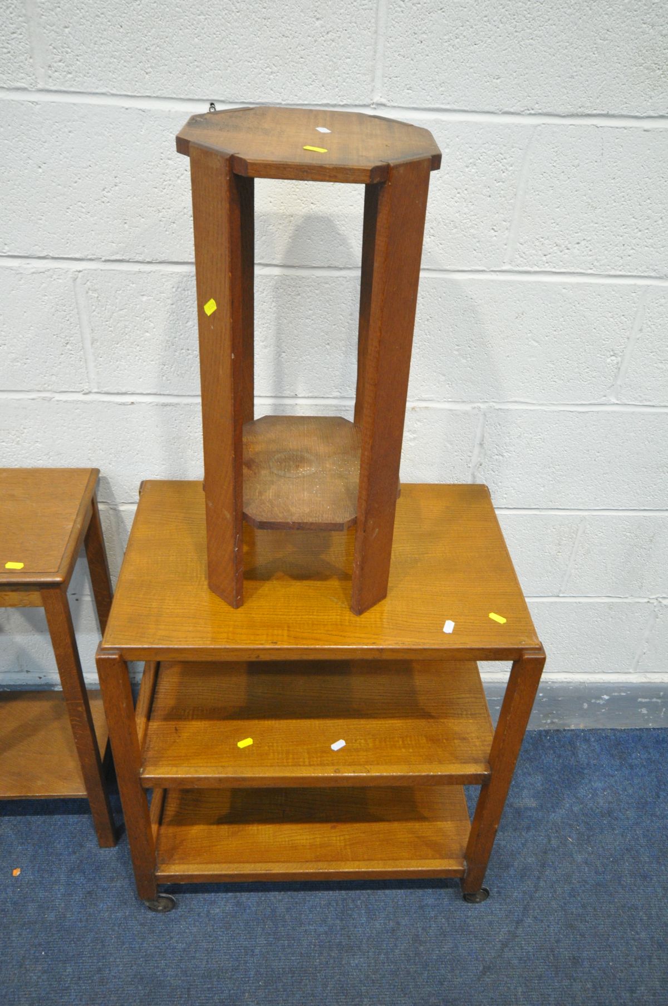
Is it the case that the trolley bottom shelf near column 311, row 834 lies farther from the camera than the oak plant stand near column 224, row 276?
Yep.
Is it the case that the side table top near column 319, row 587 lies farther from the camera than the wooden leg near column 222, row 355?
Yep.
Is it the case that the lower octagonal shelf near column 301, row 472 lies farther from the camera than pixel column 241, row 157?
Yep.
